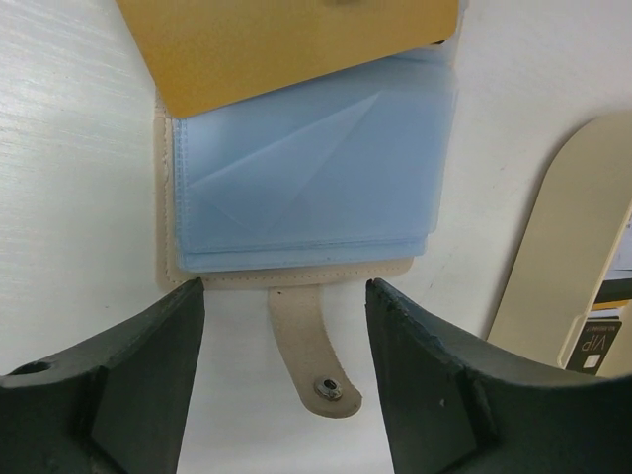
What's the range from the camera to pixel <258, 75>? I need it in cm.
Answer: 11.9 cm
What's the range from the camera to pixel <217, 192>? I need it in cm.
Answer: 13.4 cm
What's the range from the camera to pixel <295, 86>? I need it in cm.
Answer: 13.2 cm
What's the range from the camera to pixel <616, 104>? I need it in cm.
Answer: 20.3 cm
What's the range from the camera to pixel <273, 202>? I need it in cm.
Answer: 14.1 cm
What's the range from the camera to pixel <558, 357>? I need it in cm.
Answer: 18.3 cm
